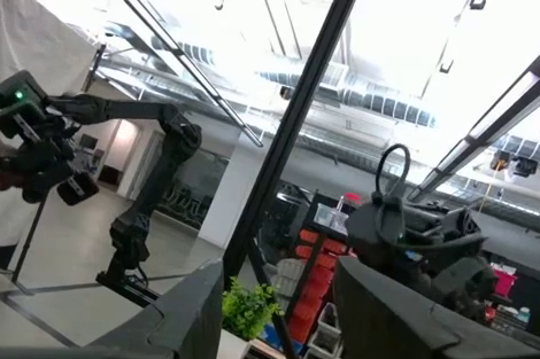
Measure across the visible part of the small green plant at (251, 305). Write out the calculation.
Physical span: about 9.8 cm
Edges: (244, 338), (256, 286)
Span in the image = sqrt((256 - 244)^2 + (338 - 286)^2) = 53 px
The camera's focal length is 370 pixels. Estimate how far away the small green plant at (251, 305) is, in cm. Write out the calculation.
Distance from the camera = focal length * physical span / span in the image = 370 * 9.8 / 53 = 68.4 cm
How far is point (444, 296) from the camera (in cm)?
37.5
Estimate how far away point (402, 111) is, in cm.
369.5
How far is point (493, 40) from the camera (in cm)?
262.4
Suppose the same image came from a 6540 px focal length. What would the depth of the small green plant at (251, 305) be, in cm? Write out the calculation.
Distance from the camera = focal length * physical span / span in the image = 6540 * 9.8 / 53 = 1209.3 cm
